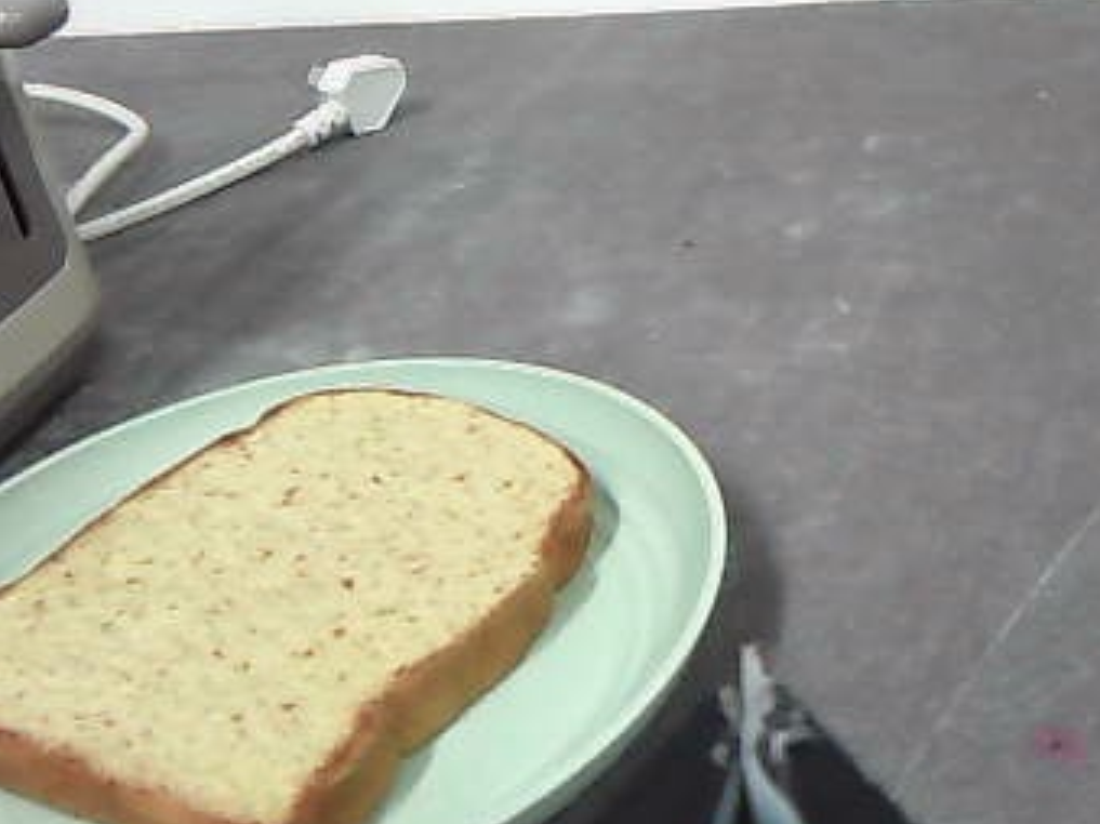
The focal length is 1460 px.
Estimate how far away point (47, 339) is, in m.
0.437
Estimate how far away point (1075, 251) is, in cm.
47.9
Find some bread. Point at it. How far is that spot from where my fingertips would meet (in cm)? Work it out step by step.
Where the fingertips would meet: pixel (748, 725), depth ≈ 13.4 cm
Bread: pixel (215, 673), depth ≈ 30.9 cm
Forward = object depth − fingertip depth = 30.9 − 13.4 = 17.5 cm
Right of the fingertips ≈ -11.2 cm
Down from the fingertips ≈ 2.3 cm
Straight-line distance = √(forward² + right² + down²) = √(17.5² + (-11.2)² + 2.3²) = 20.9 cm
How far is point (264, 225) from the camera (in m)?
0.573
